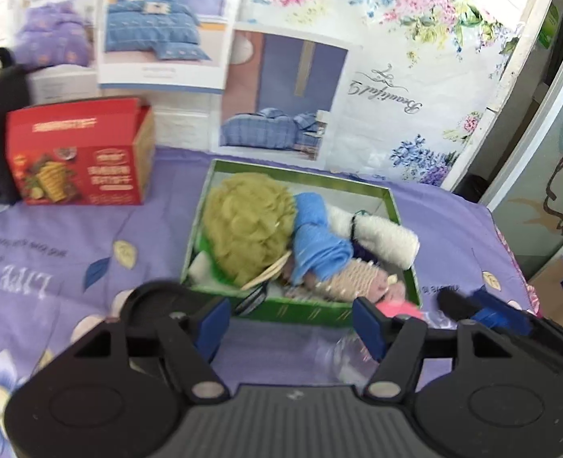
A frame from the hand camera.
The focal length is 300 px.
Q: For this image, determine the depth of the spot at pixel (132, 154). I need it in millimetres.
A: 353
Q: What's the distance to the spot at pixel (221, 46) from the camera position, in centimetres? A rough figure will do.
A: 35
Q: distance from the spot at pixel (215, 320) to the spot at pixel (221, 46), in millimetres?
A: 375
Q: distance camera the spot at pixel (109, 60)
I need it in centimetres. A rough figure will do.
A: 34
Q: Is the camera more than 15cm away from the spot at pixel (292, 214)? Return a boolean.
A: true
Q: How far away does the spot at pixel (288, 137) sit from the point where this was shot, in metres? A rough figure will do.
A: 0.49
